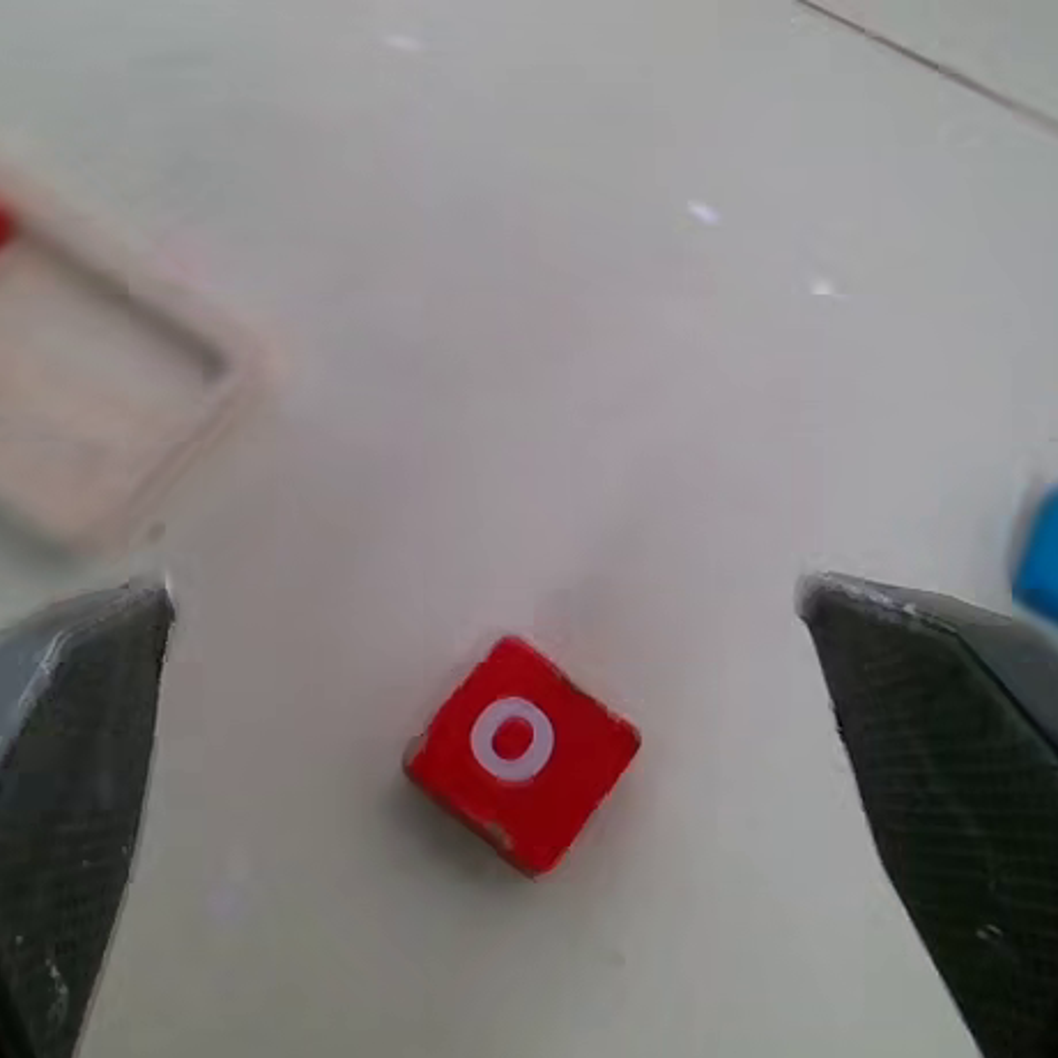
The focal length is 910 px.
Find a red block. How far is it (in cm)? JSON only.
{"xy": [523, 753], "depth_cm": 15.6}
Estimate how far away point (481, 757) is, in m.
0.15
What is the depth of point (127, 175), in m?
0.22
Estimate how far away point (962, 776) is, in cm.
7.3
